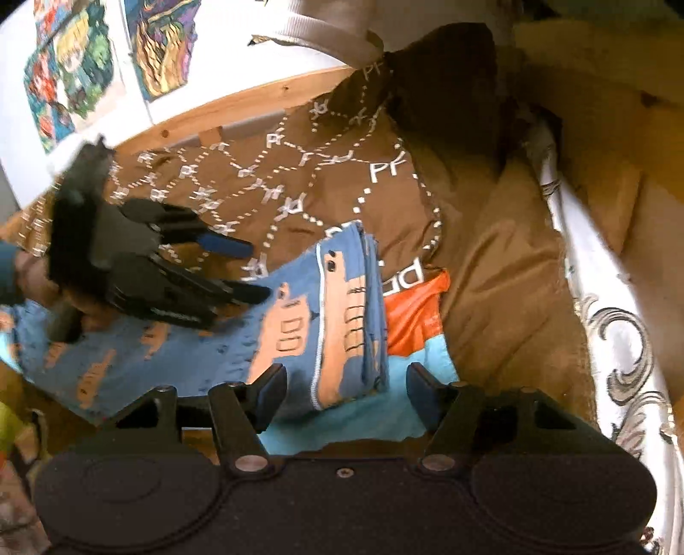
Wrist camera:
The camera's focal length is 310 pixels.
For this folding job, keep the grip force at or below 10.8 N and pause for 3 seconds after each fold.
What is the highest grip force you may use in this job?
You may use a grip force of up to 10.8 N.
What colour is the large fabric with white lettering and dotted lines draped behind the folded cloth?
Brown
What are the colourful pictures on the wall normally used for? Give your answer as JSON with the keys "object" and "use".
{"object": "wall pictures", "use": "decorating a room"}
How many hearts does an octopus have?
Three
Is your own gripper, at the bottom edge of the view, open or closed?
Open
Tell which is farther away: the spot @ (x=273, y=337) or the point at (x=323, y=132).
The point at (x=323, y=132).
